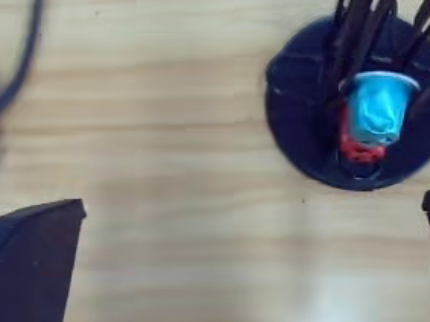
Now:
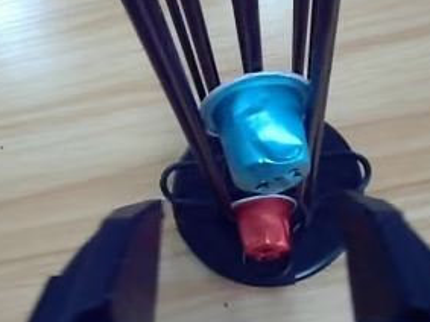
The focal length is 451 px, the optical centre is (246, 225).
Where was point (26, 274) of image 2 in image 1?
[117, 142]
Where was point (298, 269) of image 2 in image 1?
[380, 176]
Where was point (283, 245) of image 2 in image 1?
[379, 147]
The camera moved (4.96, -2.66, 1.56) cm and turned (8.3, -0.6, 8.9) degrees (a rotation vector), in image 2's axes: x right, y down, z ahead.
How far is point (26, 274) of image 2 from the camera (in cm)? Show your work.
Match in image 1: (117, 142)
Lens distortion: small
With the camera's turn undone = (117, 142) rotated by (-8.3, 0.6, -8.9) degrees = (118, 228)
Shift in x = 118 - 26 = 92 px
Pixels from centre = 118 - 246 = -128 px
Depth = (focal length * move right - pixels from centre * move ahead) / shift = (451 * 4.96 - (-128) * 1.56) / 92 = (2236.96 - (-199.68)) / 92 = 2436.64 / 92 = 26.5 cm
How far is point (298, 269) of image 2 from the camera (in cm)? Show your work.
Match in image 1: (380, 176)
Lens distortion: small
With the camera's turn undone = (380, 176) rotated by (-8.3, 0.6, -8.9) degrees = (380, 221)
Shift in x = 380 - 298 = 82 px
Pixels from centre = 380 - 246 = 134 px
Depth = (focal length * move right - pixels from centre * move ahead) / shift = (451 * 4.96 - 134 * 1.56) / 82 = (2236.96 - 209.04) / 82 = 2027.92 / 82 = 24.7 cm
